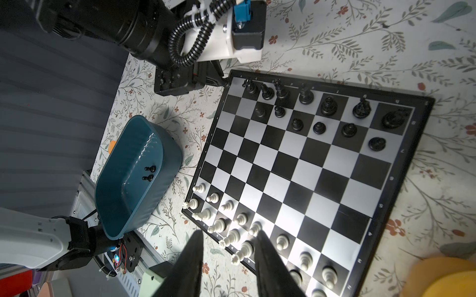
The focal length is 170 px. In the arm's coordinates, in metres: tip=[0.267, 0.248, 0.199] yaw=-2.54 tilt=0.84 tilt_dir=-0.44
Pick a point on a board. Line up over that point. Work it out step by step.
Board: pixel (308, 183)
Going straight down, the gripper lands at: (286, 206)
Error right in the picture ≈ 0.031 m
Error up in the picture ≈ 0.031 m
Picture right, in the arm's axes = (cos(yaw), sin(yaw)) = (cos(-2.54), sin(-2.54)) = (-0.824, -0.566)
Picture up, in the arm's axes = (-sin(yaw), cos(yaw)) = (0.566, -0.824)
Move = error right × picture right + error up × picture up = 0.031 × (-0.824, -0.566) + 0.031 × (0.566, -0.824) = (-0.008, -0.043) m
New position = tip + move = (0.267, 0.248) + (-0.008, -0.043) = (0.259, 0.205) m
Length of the move = √((-0.008)² + (-0.043)²) = 0.044 m
Already lined up (within 0.02 m)? 0.044 ≥ 0.02, so no
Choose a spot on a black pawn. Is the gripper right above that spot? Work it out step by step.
Black pawn: pixel (377, 142)
Going straight down, the gripper lands at: (286, 206)
Error right in the picture ≈ 0.109 m
Error up in the picture ≈ 0.070 m
Picture right, in the arm's axes = (cos(yaw), sin(yaw)) = (cos(-2.54), sin(-2.54)) = (-0.824, -0.566)
Picture up, in the arm's axes = (-sin(yaw), cos(yaw)) = (0.566, -0.824)
Move = error right × picture right + error up × picture up = 0.109 × (-0.824, -0.566) + 0.070 × (0.566, -0.824) = (-0.050, -0.119) m
New position = tip + move = (0.267, 0.248) + (-0.050, -0.119) = (0.217, 0.129) m
Length of the move = √((-0.050)² + (-0.119)²) = 0.129 m
Lined up (within 0.02 m)? 0.129 ≥ 0.02, so no
